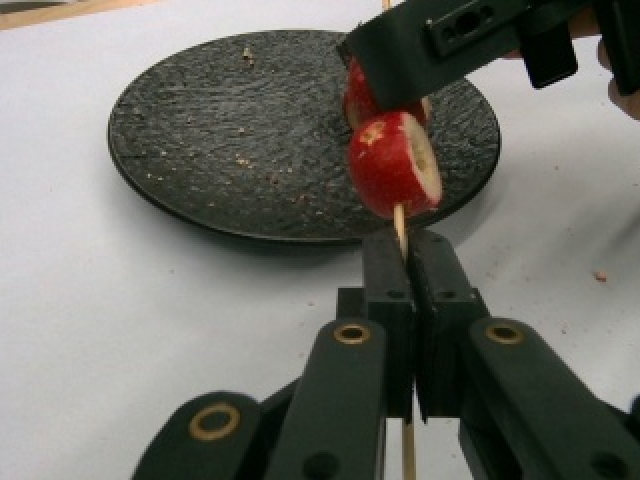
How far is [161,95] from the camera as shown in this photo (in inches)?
10.01

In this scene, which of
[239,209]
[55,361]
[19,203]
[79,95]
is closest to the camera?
[55,361]

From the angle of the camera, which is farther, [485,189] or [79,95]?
[79,95]

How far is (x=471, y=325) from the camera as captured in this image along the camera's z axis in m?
0.072

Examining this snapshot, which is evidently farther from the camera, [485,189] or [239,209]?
[485,189]

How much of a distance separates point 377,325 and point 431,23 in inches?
3.34

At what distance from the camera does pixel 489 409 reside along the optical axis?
2.43 inches

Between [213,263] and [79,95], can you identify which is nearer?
[213,263]

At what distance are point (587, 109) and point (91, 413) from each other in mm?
340

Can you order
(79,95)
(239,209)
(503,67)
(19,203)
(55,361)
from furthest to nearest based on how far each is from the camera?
(503,67), (79,95), (19,203), (239,209), (55,361)

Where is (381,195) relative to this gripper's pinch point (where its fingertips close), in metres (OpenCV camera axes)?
(-0.004, -0.019, 0.001)

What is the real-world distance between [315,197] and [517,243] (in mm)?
101

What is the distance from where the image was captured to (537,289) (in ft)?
0.609

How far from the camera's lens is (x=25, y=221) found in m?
0.212

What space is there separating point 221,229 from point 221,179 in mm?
47

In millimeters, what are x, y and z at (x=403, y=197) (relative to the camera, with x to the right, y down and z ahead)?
(22, -11, 111)

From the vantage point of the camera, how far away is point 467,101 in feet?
0.837

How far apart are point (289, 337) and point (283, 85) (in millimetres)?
179

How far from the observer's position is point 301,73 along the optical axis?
0.293 meters

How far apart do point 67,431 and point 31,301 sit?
0.060 meters

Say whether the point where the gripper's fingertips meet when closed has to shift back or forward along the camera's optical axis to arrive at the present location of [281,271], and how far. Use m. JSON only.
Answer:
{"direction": "forward", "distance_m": 0.080}

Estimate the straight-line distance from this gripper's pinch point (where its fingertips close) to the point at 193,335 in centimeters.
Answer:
9.5

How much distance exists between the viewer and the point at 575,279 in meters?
0.190

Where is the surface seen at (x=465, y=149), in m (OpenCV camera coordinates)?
(0.078, -0.049, 0.227)

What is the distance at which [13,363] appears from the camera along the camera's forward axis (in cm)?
16.4

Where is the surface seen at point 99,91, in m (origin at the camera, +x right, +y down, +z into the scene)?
(-0.143, -0.097, 0.295)

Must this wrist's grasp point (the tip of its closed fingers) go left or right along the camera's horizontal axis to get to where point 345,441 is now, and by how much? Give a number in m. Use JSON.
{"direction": "left", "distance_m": 0.017}
